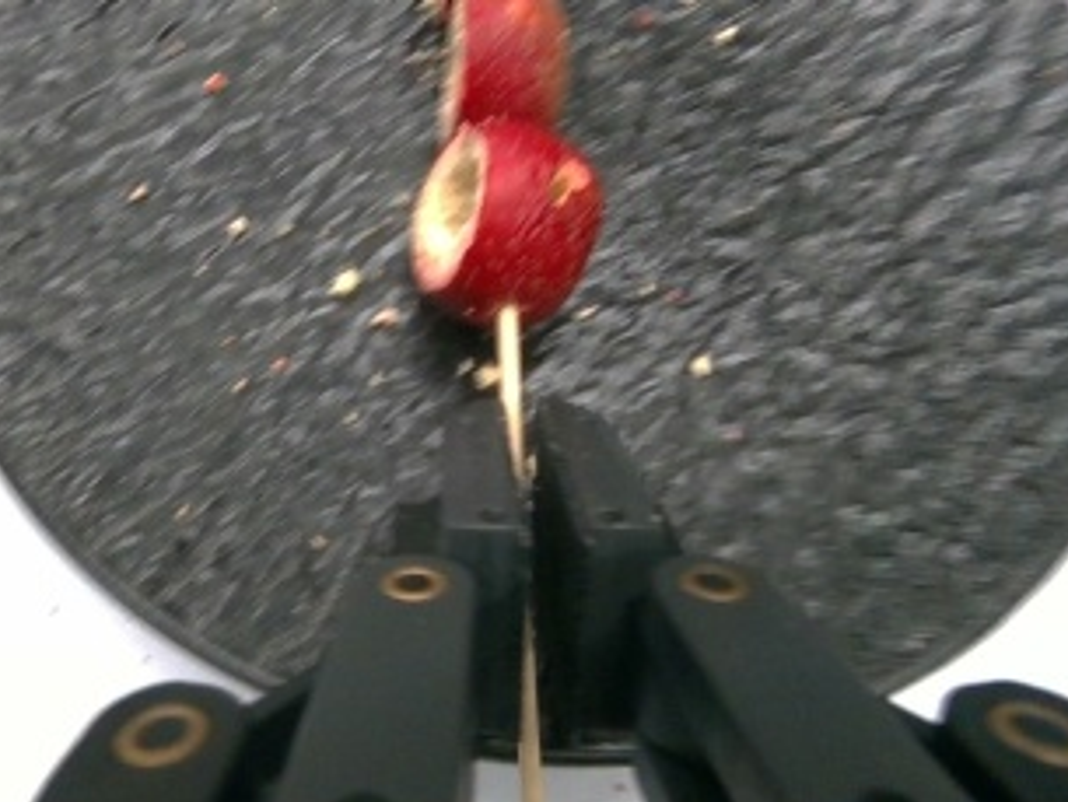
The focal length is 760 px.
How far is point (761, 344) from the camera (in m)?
0.130
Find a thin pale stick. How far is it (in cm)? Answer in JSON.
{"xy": [509, 355], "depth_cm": 10.2}
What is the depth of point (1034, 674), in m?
0.123
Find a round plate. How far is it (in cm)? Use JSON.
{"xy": [852, 334], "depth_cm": 13.0}
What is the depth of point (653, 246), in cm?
13.7
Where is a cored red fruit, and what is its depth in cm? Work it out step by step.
Pixel: (505, 222)
Edges: (459, 316), (550, 134)
Size in pixels = sqrt((550 - 459)**2 + (316 - 134)**2) = 203 px
True size ~ 2.6 cm
Distance from the camera = focal length * true size / size in pixels = 760 * 2.6 / 203 = 9.7 cm
